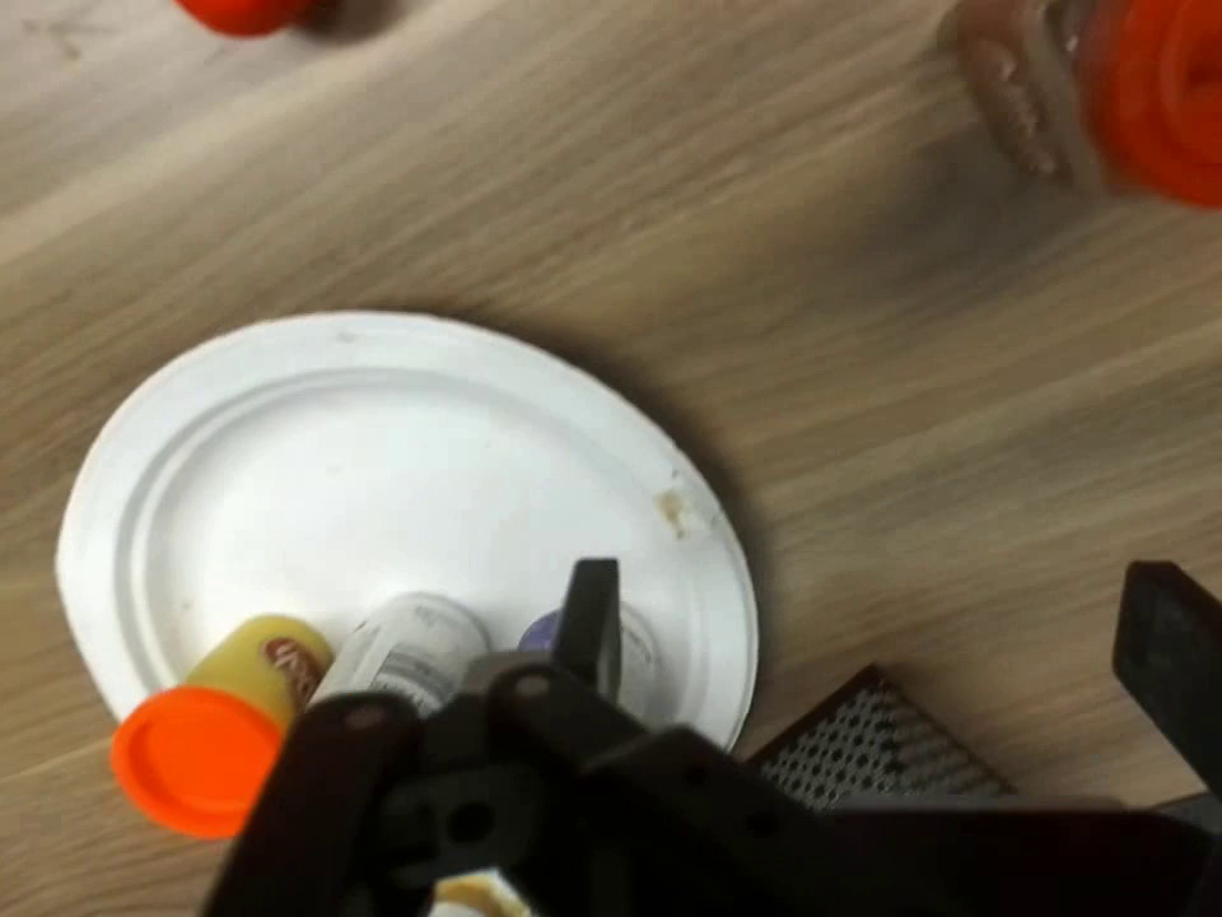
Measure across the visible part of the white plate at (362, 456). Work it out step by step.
Actual span ≈ 20.0 cm
Opposite edges: (68, 506), (736, 538)
Span in pixels = √((736 − 68)² + (538 − 506)²) = 669 px
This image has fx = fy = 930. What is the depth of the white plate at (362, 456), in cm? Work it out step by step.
Depth = focal length × actual span / span in pixels = 930 × 20.0 / 669 = 27.8 cm
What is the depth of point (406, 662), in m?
0.278
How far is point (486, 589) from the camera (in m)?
0.310
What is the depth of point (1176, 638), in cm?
14.1
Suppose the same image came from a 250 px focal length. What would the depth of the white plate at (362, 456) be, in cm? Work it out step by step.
Depth = focal length × actual span / span in pixels = 250 × 20.0 / 669 = 7.5 cm
